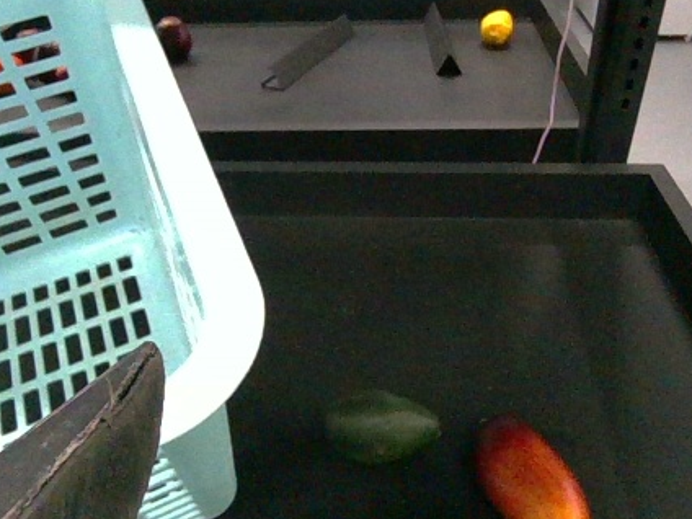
1. Distance of the surface at [668, 284] from the lens?
71.2 centimeters.
2. Nearer to camera: the surface at [617, 206], or the surface at [43, 363]?
The surface at [43, 363].
3. How far away does the surface at [655, 346] sit from the point where this was shot?
64.9 centimeters.
4. depth check: the surface at [552, 299] vs the surface at [119, 291], which is farther
The surface at [552, 299].
5. Give me the range from the camera to the surface at [444, 15].
146.4 centimeters.
